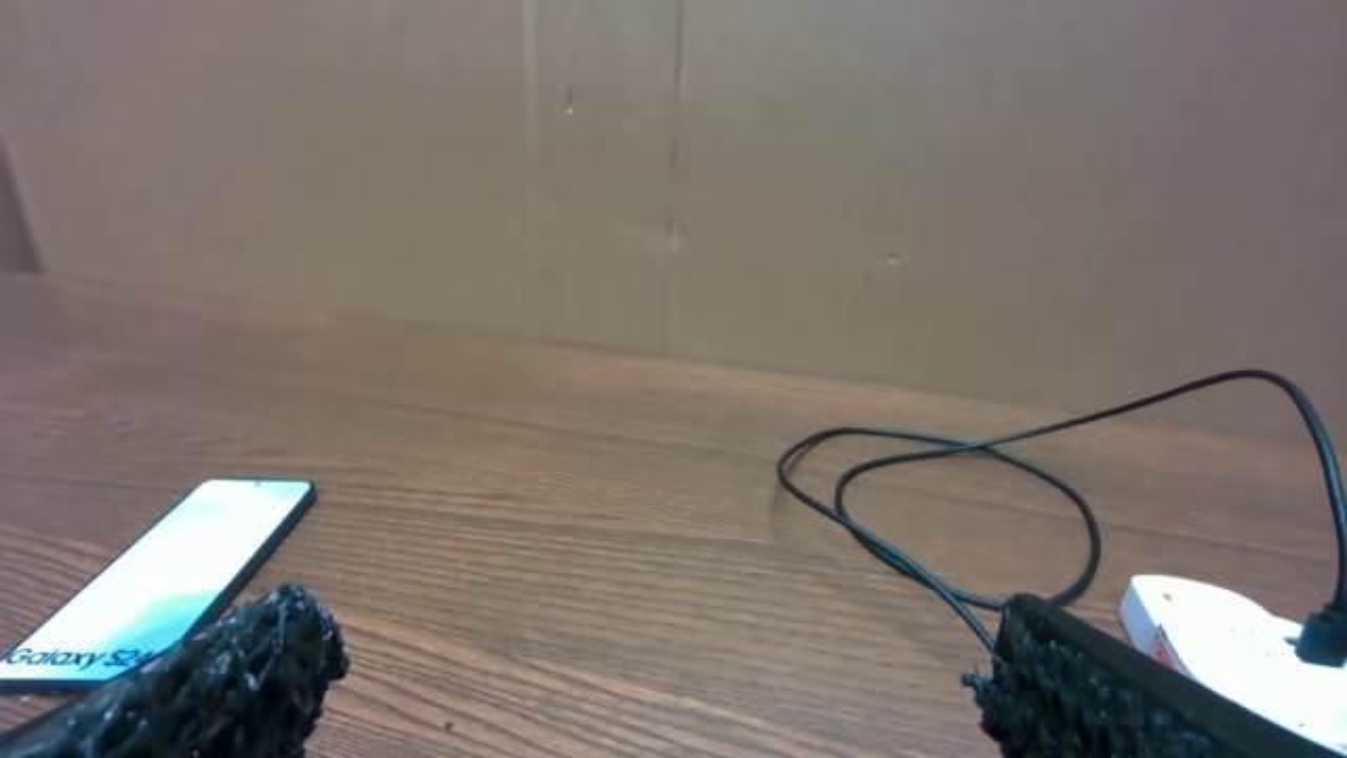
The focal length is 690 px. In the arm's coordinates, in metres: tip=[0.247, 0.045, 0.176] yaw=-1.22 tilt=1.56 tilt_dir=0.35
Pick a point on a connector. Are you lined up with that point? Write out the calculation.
Connector: at (1316, 634)
Spot straight below the gripper: below the image
Error right in the image ≈ 0.263 m
Error up in the image ≈ 0.132 m
Image right, in the arm's axes = (cos(yaw), sin(yaw)) = (cos(-1.22), sin(-1.22)) = (0.344, -0.939)
Image up, in the arm's axes = (-sin(yaw), cos(yaw)) = (0.939, 0.344)
Move = error right * image right + error up * image up = 0.263 * (0.344, -0.939) + 0.132 * (0.939, 0.344) = (0.214, -0.202) m
New position = tip + move = (0.247, 0.045) + (0.214, -0.202) = (0.461, -0.157) m
Length of the move = sqrt(0.214^2 + (-0.202)^2) = 0.294 m
Lined up (within 0.02 m)? 0.294 >= 0.02, so no
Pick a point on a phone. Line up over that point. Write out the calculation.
Phone: at (171, 582)
Spot straight below the gripper: below the image
Error right in the image ≈ -0.254 m
Error up in the image ≈ 0.202 m
Image right, in the arm's axes = (cos(yaw), sin(yaw)) = (cos(-1.22), sin(-1.22)) = (0.344, -0.939)
Image up, in the arm's axes = (-sin(yaw), cos(yaw)) = (0.939, 0.344)
Move = error right * image right + error up * image up = -0.254 * (0.344, -0.939) + 0.202 * (0.939, 0.344) = (0.102, 0.308) m
New position = tip + move = (0.247, 0.045) + (0.102, 0.308) = (0.349, 0.353) m
Length of the move = sqrt(0.102^2 + 0.308^2) = 0.324 m
Lined up to begin with (within 0.02 m)? 0.324 >= 0.02, so no
